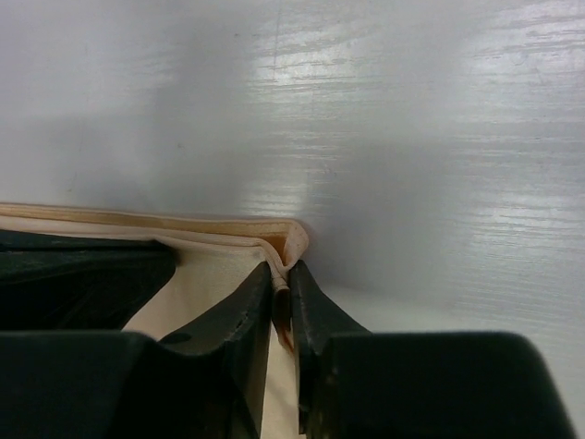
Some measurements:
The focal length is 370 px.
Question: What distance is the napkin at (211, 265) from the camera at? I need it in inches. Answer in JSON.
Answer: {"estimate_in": 6.4}

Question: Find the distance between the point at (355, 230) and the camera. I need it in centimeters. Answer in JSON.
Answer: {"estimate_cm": 13.9}

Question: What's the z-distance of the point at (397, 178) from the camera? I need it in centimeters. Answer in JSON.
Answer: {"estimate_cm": 12.8}

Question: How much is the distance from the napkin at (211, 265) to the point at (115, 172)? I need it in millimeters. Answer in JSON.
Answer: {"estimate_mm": 59}

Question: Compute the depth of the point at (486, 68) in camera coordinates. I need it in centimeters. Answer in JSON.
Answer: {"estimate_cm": 10.8}

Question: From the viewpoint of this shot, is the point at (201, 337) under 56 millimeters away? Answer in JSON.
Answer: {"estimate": false}

